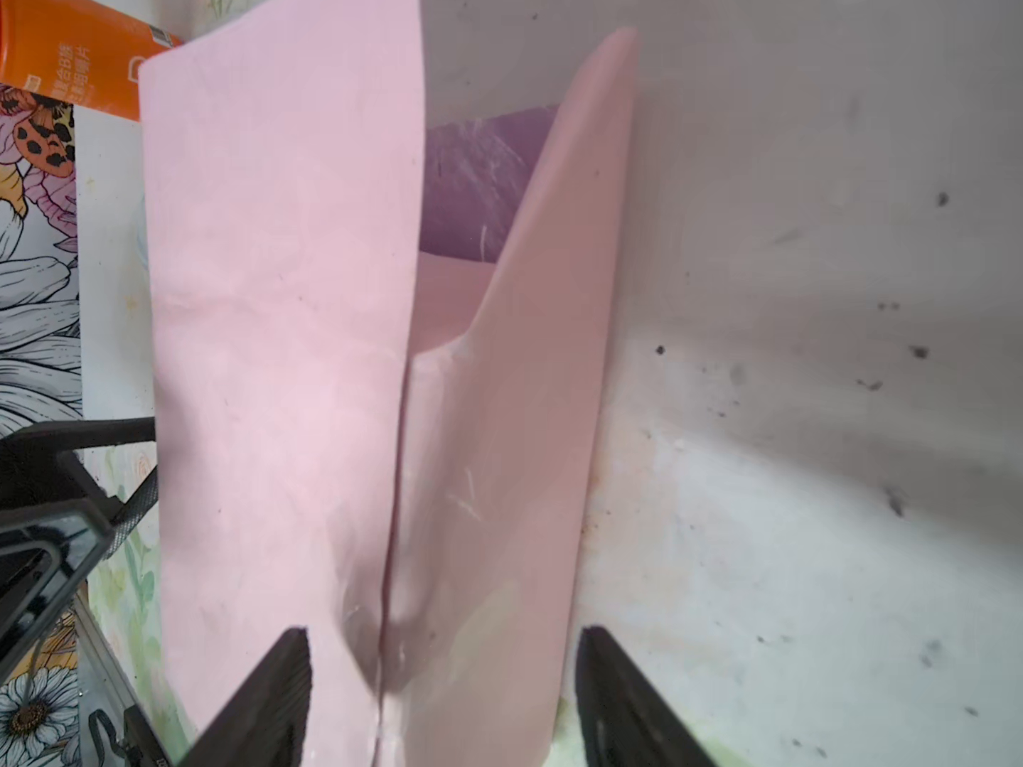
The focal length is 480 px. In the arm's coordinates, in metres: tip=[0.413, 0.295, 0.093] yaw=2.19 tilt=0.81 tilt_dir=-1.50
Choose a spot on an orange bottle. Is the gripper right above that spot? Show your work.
Orange bottle: at (23, 31)
Spot straight below the gripper: (595, 536)
Gap right in the image: about -0.264 m
Gap up in the image: about 0.204 m
Image right, in the arm's axes = (cos(yaw), sin(yaw)) = (cos(2.19), sin(2.19)) = (-0.580, 0.814)
Image up, in the arm's axes = (-sin(yaw), cos(yaw)) = (-0.814, -0.580)
Move = gap right * image right + gap up * image up = -0.264 * (-0.580, 0.814) + 0.204 * (-0.814, -0.580) = (-0.013, -0.333) m
New position = tip + move = (0.413, 0.295) + (-0.013, -0.333) = (0.400, -0.038) m
Distance to move = sqrt((-0.013)^2 + (-0.333)^2) = 0.333 m
Lined up (within 0.02 m)? 0.333 >= 0.02, so no
